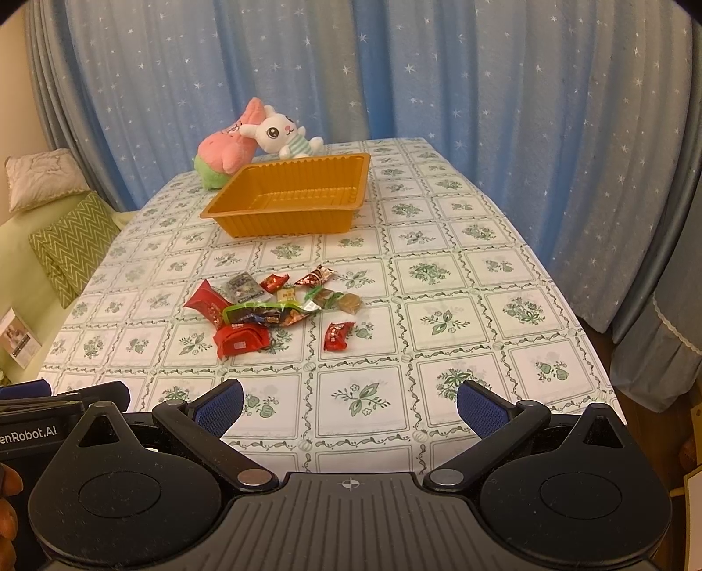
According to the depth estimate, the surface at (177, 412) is 3.1 inches from the camera.
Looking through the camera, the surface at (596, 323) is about 45.4 inches away.
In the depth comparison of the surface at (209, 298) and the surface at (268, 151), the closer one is the surface at (209, 298).
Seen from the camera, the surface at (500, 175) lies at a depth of 36.7 inches.
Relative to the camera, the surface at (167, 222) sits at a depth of 25.0 inches.
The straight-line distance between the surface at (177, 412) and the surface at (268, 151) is 29.3 inches.
